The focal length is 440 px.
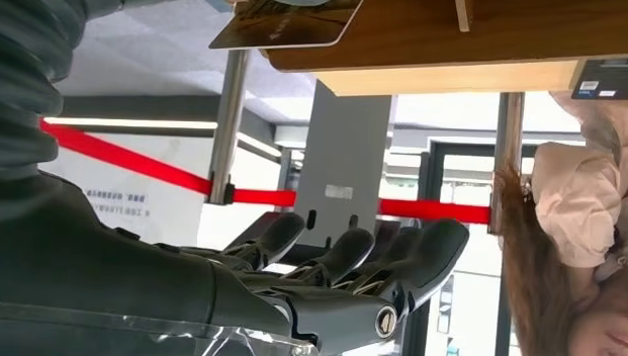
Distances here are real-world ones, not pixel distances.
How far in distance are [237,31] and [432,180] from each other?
368.2cm

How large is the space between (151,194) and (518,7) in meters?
3.42

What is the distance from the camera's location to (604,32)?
15.4 centimetres

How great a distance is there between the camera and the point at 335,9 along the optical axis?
17.0 cm

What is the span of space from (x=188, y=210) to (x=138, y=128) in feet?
2.64

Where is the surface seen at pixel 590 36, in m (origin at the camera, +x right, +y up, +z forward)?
(0.105, 0.054, 0.156)

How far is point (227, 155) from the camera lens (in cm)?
144.3

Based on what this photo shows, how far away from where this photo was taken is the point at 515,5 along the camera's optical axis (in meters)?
0.17

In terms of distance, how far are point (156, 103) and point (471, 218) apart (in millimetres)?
2929

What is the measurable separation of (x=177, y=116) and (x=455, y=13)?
3.35m

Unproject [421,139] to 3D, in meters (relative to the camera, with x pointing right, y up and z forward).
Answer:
(0.916, 0.332, 3.646)

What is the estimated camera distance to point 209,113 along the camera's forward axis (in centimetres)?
323.0

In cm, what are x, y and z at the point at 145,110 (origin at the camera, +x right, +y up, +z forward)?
(-129.4, 52.0, 347.2)

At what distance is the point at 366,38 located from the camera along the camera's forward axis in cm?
20.0

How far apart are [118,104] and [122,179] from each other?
2.009 feet

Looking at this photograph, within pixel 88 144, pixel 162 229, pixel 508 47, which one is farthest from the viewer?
pixel 162 229

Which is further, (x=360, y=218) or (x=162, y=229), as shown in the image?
(x=162, y=229)

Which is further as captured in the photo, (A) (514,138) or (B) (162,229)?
(B) (162,229)

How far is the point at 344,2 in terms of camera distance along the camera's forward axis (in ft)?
0.56

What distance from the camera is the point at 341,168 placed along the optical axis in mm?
1081

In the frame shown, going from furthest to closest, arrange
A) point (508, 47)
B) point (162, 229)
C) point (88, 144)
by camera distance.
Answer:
1. point (162, 229)
2. point (88, 144)
3. point (508, 47)

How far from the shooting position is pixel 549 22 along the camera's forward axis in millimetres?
164

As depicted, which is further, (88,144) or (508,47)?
(88,144)
